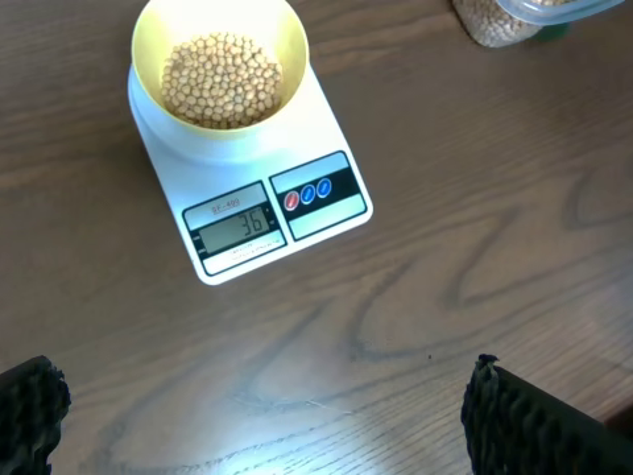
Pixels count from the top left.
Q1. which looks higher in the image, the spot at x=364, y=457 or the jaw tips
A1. In the image, the jaw tips appear higher than the spot at x=364, y=457.

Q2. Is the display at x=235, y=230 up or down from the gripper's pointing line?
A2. Shift down.

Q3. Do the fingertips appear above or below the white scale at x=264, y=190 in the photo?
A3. The fingertips appear below the white scale at x=264, y=190 in the photo.

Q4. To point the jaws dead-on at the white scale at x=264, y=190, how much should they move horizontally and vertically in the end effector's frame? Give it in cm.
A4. You'd move 0.4 cm left and 4.2 cm down.

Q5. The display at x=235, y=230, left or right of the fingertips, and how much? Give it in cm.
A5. My estimate is 2.6 cm left.

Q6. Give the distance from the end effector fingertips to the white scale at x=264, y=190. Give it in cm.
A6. Around 25.0 cm, I'd say.

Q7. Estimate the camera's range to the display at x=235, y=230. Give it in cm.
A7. Roughly 33.0 cm.

